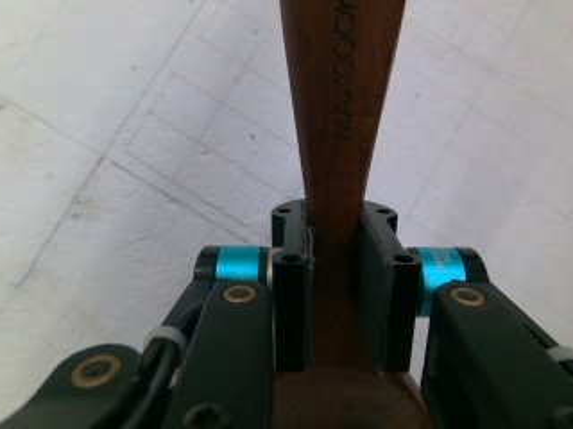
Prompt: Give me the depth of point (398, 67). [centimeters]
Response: 17.1 cm.

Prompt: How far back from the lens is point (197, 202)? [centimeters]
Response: 16.4 cm.

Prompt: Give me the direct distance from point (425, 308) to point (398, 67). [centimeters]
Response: 12.7 cm.

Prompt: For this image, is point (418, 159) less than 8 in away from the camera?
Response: Yes.

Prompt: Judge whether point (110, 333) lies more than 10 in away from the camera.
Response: No.

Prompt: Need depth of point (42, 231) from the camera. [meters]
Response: 0.160 m.

